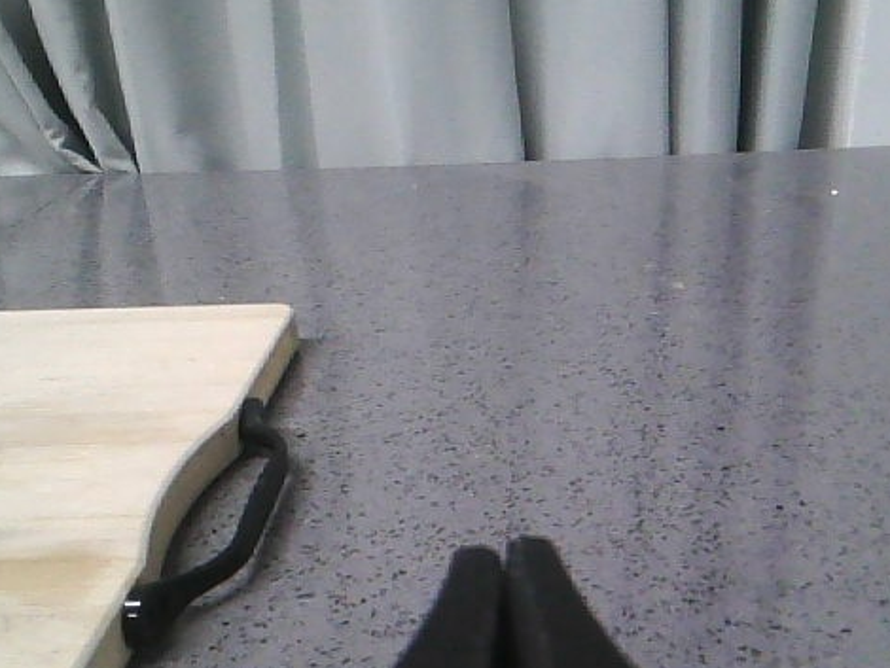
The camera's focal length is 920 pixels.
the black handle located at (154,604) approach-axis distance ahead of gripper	96 millimeters.
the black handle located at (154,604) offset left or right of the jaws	Left by 87 millimeters.
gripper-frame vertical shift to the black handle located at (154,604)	Down by 66 millimeters.
